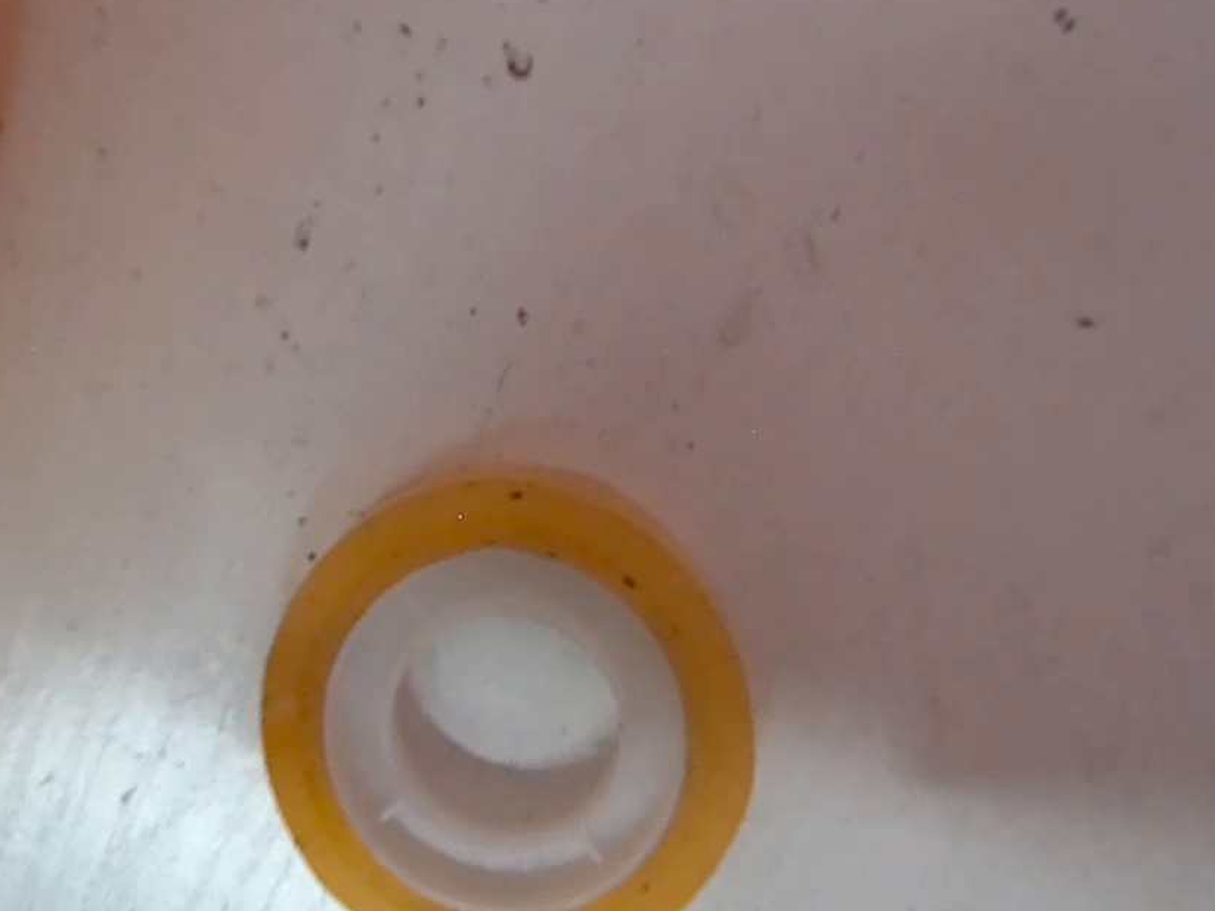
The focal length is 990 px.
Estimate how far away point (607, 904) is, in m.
0.114
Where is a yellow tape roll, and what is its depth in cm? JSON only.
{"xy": [563, 517], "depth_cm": 10.8}
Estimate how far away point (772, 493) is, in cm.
10.9
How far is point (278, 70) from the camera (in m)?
0.105
